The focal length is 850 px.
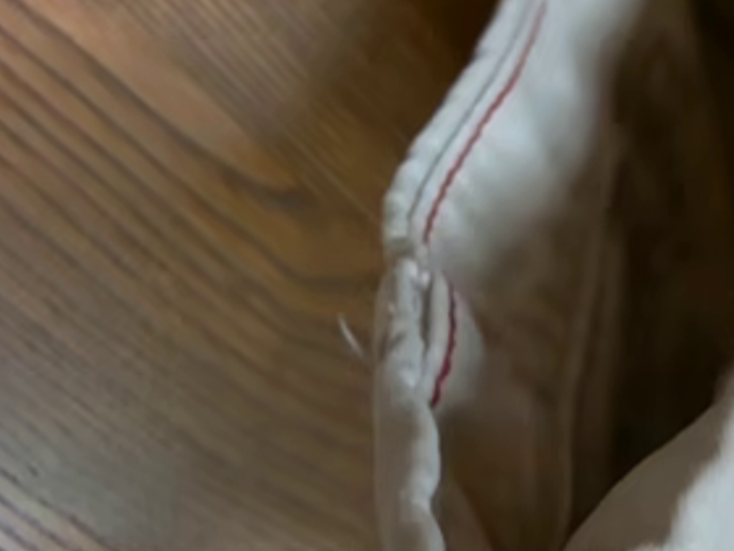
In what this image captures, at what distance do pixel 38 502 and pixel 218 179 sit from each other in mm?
108

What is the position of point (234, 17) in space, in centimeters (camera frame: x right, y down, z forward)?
(-3.7, -7.5, 26.6)

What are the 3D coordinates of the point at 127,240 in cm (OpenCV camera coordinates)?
(-6.8, -1.0, 26.4)

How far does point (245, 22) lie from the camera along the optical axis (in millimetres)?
267

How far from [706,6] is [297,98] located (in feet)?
0.456

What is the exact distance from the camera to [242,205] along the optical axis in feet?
0.883

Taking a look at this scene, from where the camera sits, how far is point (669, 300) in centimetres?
26.2

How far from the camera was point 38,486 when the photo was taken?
26.3 cm

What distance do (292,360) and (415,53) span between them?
4.10 inches

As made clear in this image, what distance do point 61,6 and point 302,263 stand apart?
95mm

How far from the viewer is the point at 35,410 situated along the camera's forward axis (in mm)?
262

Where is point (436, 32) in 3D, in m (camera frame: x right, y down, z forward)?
(0.023, -0.077, 0.277)

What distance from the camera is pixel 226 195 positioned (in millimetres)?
268

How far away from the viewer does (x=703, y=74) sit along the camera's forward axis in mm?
274

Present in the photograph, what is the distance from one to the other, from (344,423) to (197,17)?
0.129 m

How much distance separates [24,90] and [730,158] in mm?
213

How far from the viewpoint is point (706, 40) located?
10.89 inches

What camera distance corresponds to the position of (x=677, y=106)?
0.271 m
